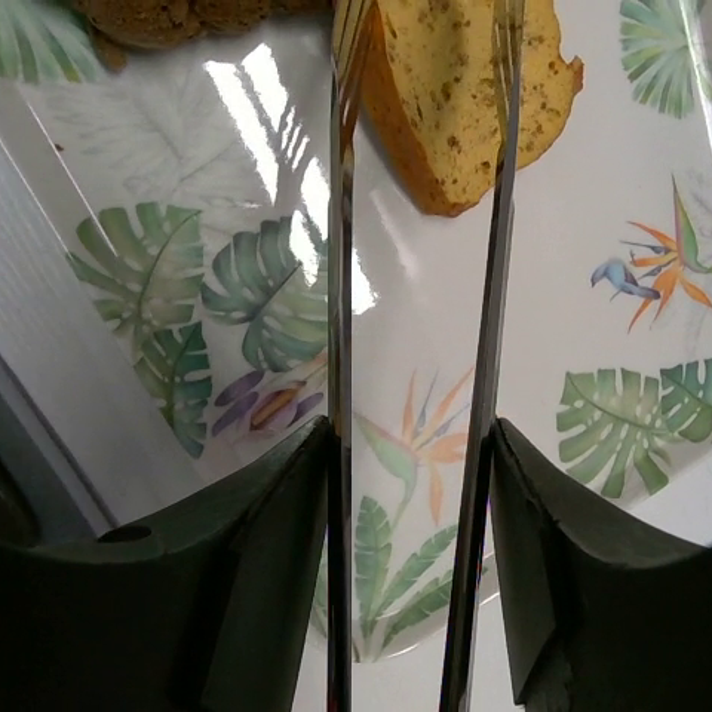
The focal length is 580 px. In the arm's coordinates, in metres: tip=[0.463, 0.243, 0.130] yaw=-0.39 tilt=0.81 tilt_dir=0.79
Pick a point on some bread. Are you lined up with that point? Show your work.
Bread: pixel (457, 104)
Spot straight below the gripper: (327, 367)
Offset right in the image: about 0.041 m
Offset up in the image: about 0.100 m
Image right, in the arm's axes = (cos(yaw), sin(yaw)) = (cos(-0.39), sin(-0.39)) = (0.925, -0.380)
Image up, in the arm's axes = (-sin(yaw), cos(yaw)) = (0.380, 0.925)
Move = offset right * image right + offset up * image up = 0.041 * (0.925, -0.380) + 0.100 * (0.380, 0.925) = (0.076, 0.077) m
Target = tip + move = (0.463, 0.243) + (0.076, 0.077) = (0.539, 0.320) m
Distance to move = sqrt(0.076^2 + 0.077^2) = 0.108 m
Lined up (within 0.02 m)? 0.108 >= 0.02, so no
